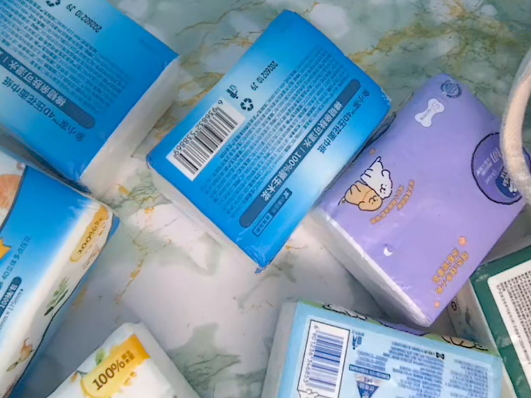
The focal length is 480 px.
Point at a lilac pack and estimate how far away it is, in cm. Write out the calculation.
Pixel: (421, 204)
Opposite edges: (367, 145), (486, 254)
Apparent size = √((486 - 367)² + (254 - 145)²) = 161 px
Actual size ≈ 9.8 cm
Distance = focal length · actual size / apparent size = 480 · 9.8 / 161 = 29.2 cm
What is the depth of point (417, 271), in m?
0.289
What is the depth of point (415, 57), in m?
0.388
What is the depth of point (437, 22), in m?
0.399
